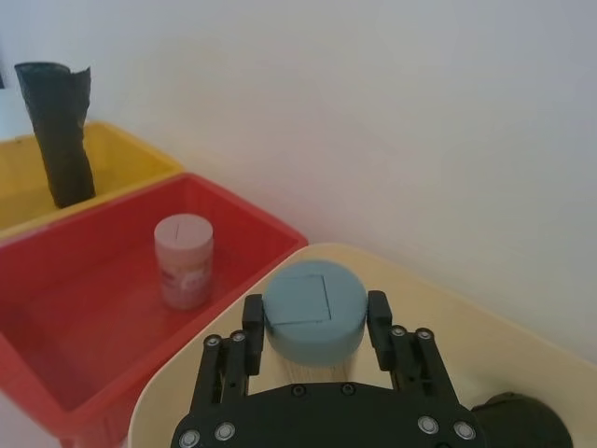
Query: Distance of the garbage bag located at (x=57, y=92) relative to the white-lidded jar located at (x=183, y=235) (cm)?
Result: 20.1 centimetres
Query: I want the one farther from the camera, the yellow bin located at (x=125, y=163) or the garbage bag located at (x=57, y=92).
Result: the yellow bin
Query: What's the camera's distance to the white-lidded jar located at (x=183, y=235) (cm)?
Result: 31.8 centimetres
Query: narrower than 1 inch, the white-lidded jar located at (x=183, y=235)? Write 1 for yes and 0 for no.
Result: 0
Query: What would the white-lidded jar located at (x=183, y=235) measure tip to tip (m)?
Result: 0.089 metres
